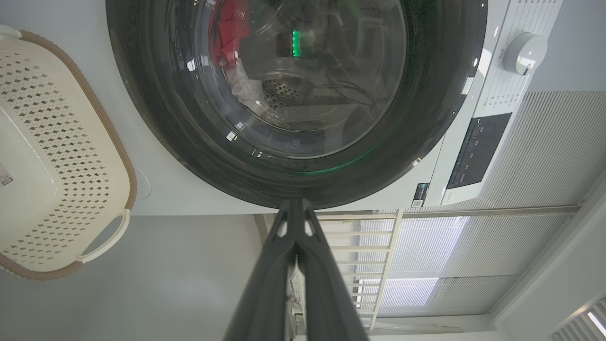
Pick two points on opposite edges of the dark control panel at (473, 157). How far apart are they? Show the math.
True span ≈ 14.9 cm
Edge pixels: (460, 187), (492, 115)
Span in pixels = √((492 − 460)² + (187 − 115)²) = 79 px
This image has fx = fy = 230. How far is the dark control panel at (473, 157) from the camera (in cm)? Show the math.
Depth = focal length × true span / span in pixels = 230 × 14.9 / 79 = 43.4 cm
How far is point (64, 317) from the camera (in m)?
0.406
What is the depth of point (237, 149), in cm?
39.4
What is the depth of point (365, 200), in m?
0.471
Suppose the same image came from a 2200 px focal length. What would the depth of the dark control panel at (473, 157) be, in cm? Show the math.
Depth = focal length × true span / span in pixels = 2200 × 14.9 / 79 = 414.9 cm
